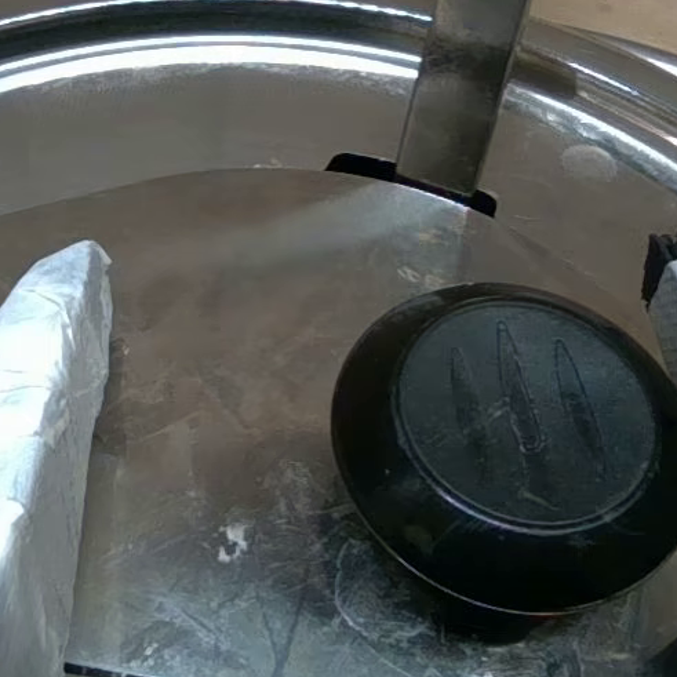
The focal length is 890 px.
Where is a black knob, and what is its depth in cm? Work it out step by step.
Pixel: (516, 450)
Endpoints: (437, 290), (593, 603)
Size in the image = sqrt((593 - 437)^2 + (603 - 290)^2) = 350 px
True size ≈ 4.0 cm
Distance from the camera = focal length * true size / size in the image = 890 * 4.0 / 350 = 10.2 cm
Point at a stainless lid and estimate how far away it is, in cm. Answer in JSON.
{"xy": [199, 264], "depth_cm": 12.5}
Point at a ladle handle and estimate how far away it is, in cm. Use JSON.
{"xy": [483, 0], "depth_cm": 13.5}
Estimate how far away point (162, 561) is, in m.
0.104
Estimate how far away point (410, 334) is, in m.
0.106
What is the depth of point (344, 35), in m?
0.175
